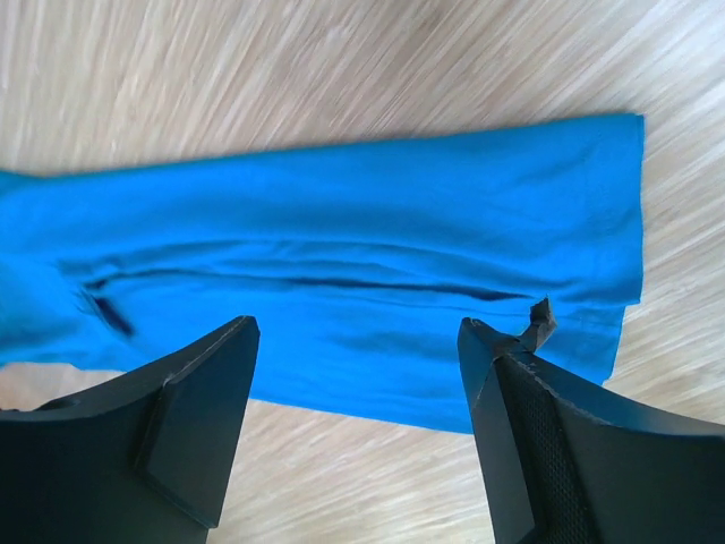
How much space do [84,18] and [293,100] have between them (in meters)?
0.135

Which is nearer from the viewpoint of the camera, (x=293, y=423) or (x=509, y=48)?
(x=509, y=48)

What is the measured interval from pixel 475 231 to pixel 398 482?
26.0 cm

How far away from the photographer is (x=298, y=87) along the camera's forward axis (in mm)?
232

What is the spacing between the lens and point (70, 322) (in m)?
0.415

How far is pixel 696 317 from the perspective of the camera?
0.745ft

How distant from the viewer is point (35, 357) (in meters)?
0.464

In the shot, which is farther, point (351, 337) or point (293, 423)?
point (293, 423)

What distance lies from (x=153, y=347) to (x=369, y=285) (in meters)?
0.232

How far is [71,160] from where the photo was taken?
31.5 cm

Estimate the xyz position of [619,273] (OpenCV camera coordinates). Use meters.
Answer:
(0.130, 0.001, 0.224)

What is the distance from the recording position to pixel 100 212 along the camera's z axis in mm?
323

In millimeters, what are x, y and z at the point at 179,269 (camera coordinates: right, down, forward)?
(-138, -2, 331)

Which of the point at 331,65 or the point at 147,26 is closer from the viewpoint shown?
the point at 331,65

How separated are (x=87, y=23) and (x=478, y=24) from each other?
0.725 ft

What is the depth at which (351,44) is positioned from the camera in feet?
0.695

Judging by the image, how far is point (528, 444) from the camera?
9.0 cm

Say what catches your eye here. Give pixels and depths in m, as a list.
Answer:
- teal t-shirt [339,228]: 0.262 m
